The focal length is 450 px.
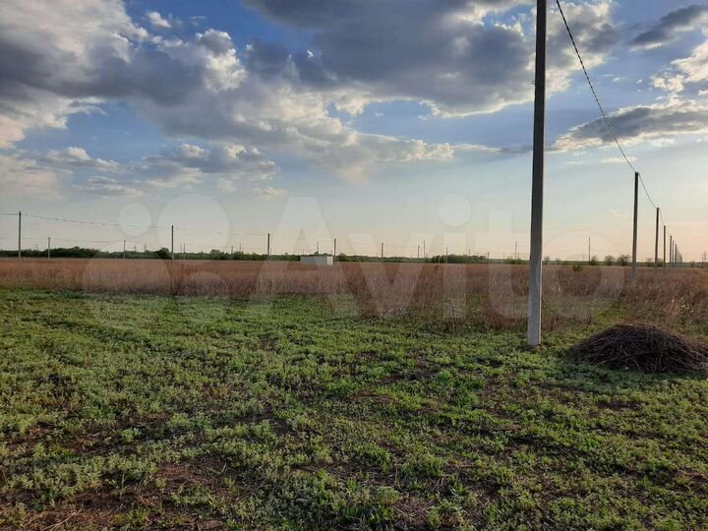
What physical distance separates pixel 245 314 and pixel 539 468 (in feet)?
25.8

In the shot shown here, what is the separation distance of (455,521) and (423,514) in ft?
0.57

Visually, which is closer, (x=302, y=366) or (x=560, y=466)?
(x=560, y=466)

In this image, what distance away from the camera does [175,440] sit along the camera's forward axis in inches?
133

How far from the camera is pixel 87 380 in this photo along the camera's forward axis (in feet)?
15.9

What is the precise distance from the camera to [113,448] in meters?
3.28

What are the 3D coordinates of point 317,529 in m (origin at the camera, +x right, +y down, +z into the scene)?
(-0.19, 1.37, 2.34)

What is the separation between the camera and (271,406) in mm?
4230

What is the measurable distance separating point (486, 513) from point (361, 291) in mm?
11013

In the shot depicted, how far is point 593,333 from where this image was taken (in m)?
7.30

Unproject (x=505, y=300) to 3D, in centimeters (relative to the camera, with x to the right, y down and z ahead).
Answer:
(387, 89, 1148)

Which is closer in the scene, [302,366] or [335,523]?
[335,523]

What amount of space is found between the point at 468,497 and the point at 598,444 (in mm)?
1387

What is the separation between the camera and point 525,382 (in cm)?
511

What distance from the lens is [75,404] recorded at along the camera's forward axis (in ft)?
13.7

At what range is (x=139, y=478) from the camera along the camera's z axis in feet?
9.29

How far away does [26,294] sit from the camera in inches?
503

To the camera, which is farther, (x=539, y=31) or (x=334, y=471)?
(x=539, y=31)

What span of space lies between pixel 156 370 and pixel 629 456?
4.81m

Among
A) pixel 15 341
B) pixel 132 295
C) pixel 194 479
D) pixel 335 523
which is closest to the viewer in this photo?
pixel 335 523

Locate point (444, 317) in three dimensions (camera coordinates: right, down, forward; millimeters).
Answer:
(1859, 1055, 9203)

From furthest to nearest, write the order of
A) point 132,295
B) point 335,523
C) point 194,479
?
point 132,295 > point 194,479 > point 335,523

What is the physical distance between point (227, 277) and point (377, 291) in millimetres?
5379
